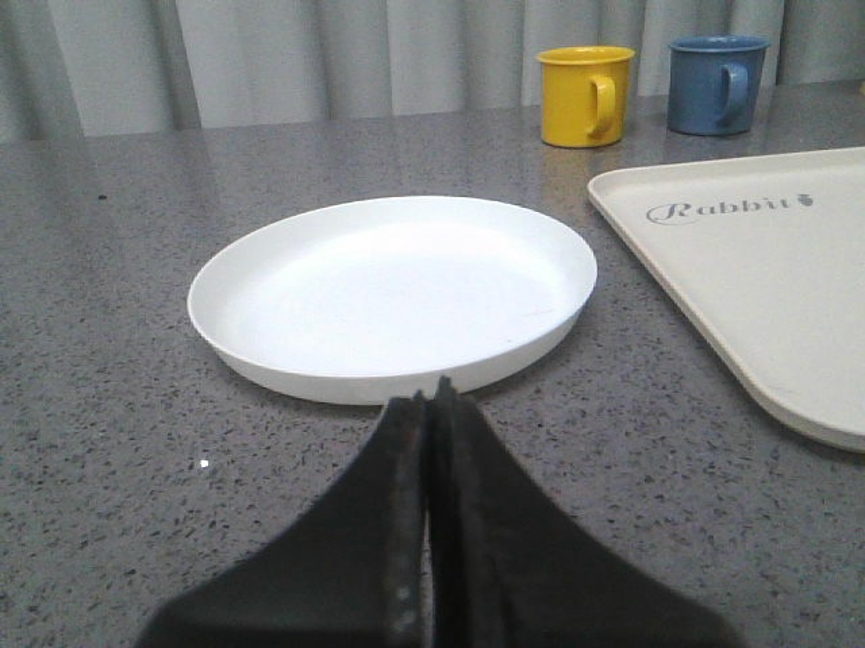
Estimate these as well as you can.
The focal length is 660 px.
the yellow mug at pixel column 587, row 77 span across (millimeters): 66
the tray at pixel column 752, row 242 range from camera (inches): 13.7
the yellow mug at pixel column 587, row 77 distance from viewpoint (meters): 0.514
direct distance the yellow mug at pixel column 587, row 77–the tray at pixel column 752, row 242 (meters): 0.222
